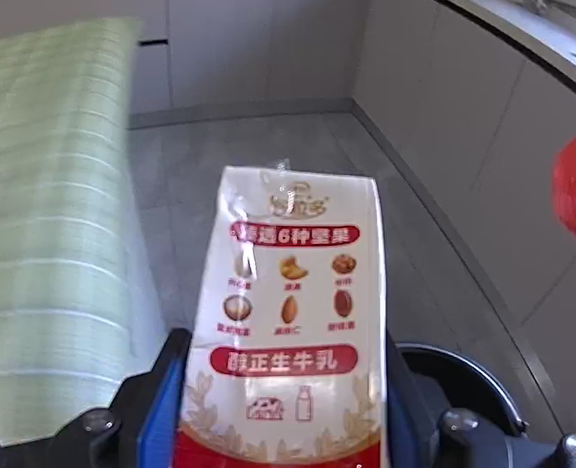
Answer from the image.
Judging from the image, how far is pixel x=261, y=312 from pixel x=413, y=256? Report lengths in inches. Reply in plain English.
A string stretched from pixel x=261, y=312 to pixel x=413, y=256 would measure 53.7 inches.
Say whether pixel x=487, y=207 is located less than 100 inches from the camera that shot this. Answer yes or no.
yes
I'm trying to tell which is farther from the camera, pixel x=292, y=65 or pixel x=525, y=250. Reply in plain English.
Between pixel x=292, y=65 and pixel x=525, y=250, the more distant from the lens is pixel x=292, y=65.
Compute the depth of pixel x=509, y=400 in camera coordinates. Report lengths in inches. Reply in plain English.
By my estimate, pixel x=509, y=400 is 14.4 inches from the camera.
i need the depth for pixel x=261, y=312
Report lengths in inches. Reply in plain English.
Looking through the camera, pixel x=261, y=312 is about 4.1 inches away.
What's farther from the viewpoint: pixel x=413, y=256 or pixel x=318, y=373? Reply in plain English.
Depth comparison of pixel x=413, y=256 and pixel x=318, y=373: the farther is pixel x=413, y=256.
